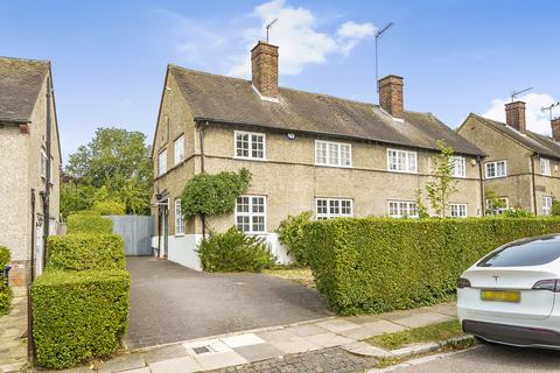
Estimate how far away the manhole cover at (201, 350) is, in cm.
657.0
